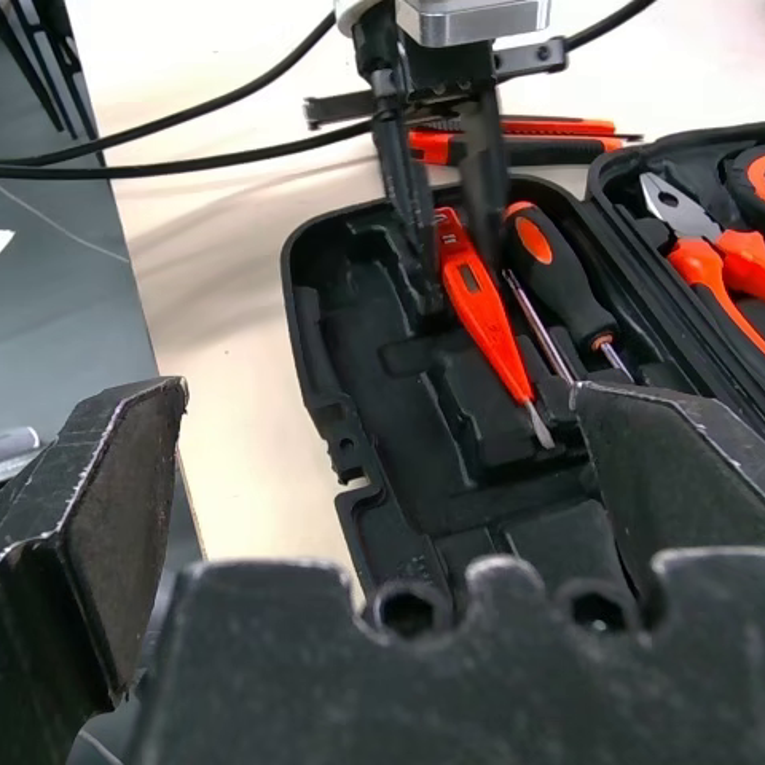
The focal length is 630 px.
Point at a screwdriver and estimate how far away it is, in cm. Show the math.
Location: (467, 282)
Endpoints: (473, 339), (507, 322)
Size in pixels = √((507 − 473)² + (339 − 322)²) = 38 px
True size ≈ 1.5 cm
Depth = focal length × true size ÷ size in pixels = 630 × 1.5 ÷ 38 = 24.9 cm
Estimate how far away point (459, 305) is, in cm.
25.6
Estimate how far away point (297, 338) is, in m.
0.246
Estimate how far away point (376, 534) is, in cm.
20.2
